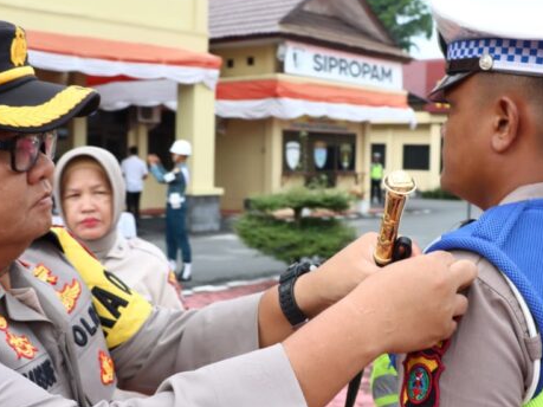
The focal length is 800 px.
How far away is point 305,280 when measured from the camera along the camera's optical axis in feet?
5.71

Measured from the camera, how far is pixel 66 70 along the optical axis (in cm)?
1163

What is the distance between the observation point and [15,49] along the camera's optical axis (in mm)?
1447

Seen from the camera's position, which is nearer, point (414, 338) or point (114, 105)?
point (414, 338)

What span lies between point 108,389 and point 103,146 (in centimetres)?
1530

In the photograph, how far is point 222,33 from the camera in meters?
18.2

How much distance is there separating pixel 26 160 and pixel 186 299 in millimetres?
7364

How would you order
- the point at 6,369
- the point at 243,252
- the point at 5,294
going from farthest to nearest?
the point at 243,252 > the point at 5,294 > the point at 6,369

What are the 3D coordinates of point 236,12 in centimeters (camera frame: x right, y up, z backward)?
(-86, 463, -1935)

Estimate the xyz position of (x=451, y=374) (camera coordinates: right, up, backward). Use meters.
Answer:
(0.30, -0.28, -1.32)

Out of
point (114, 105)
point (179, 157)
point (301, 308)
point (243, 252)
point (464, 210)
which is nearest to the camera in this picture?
point (301, 308)

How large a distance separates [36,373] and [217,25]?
715 inches

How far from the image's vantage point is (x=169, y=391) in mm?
1206

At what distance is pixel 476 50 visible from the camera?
61.3 inches

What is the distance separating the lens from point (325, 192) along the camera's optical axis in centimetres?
963

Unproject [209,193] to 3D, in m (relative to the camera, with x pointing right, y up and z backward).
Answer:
(-1.16, 0.19, -14.98)

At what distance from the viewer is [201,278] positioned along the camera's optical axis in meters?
10.0

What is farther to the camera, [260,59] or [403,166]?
[403,166]

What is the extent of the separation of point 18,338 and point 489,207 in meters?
0.97

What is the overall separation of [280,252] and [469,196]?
8012mm

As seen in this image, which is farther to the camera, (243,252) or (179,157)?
(243,252)

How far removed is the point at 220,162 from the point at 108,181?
50.2ft

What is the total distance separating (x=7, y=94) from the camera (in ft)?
4.62
